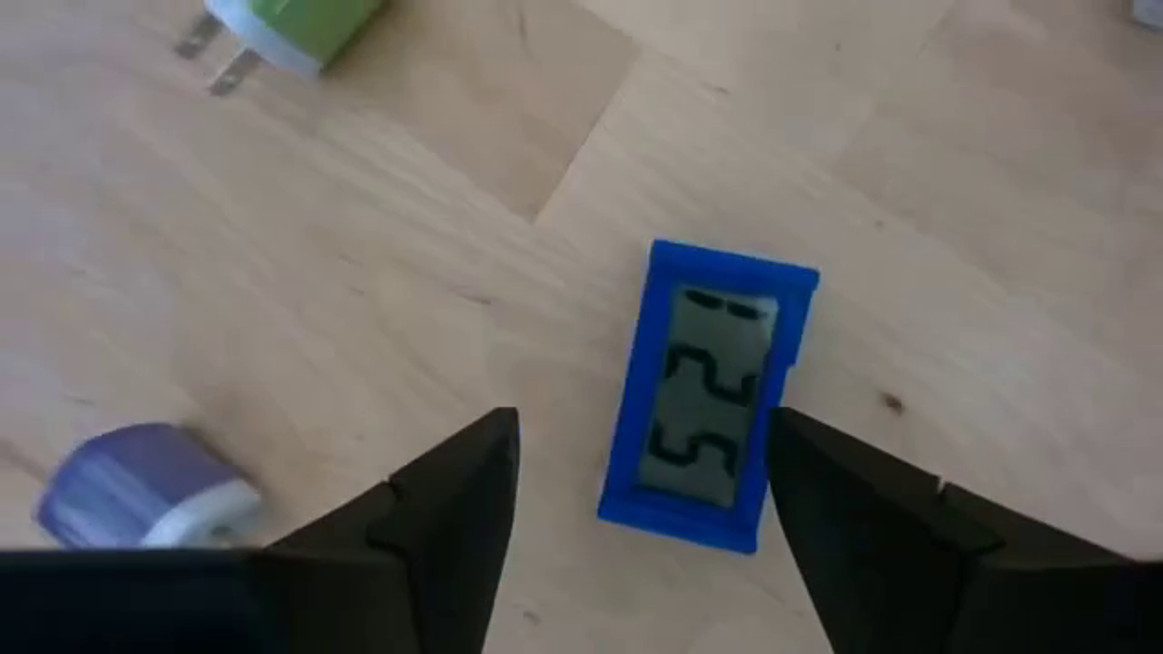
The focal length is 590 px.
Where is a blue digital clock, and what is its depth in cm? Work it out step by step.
Position in the image: (707, 393)
Edges: (679, 537), (736, 254)
Span in pixels = √((736 − 679)² + (537 − 254)²) = 289 px
Actual span ≈ 6.3 cm
Distance = focal length × actual span / span in pixels = 590 × 6.3 / 289 = 12.9 cm
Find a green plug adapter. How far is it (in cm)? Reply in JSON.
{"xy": [300, 28], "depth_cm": 13.2}
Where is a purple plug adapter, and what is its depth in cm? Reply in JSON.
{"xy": [131, 491], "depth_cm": 13.5}
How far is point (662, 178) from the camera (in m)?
0.139
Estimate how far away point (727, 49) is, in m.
0.135
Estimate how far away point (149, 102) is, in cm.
16.0
